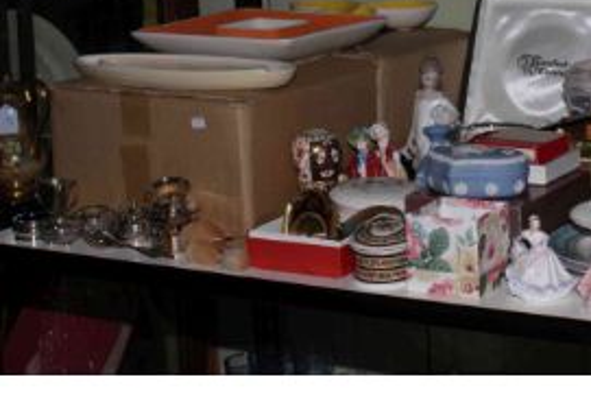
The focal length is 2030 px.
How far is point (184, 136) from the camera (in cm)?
222.6
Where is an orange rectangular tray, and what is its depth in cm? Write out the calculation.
Location: (254, 31)
Endpoints: (142, 29), (371, 18)
Span in pixels = √((371 − 142)² + (29 − 18)²) = 229 px
True span ≈ 27.4 cm
Depth = focal length × true span ÷ span in pixels = 2030 × 27.4 ÷ 229 = 242.9 cm
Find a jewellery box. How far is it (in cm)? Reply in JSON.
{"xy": [535, 51], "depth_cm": 249.1}
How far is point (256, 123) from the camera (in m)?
2.201
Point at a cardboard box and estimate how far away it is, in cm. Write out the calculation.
Location: (203, 138)
Endpoints: (53, 156), (371, 118)
Span in pixels = √((371 − 53)² + (156 − 118)²) = 320 px
True span ≈ 35.5 cm
Depth = focal length × true span ÷ span in pixels = 2030 × 35.5 ÷ 320 = 225.2 cm
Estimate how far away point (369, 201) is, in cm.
218.3
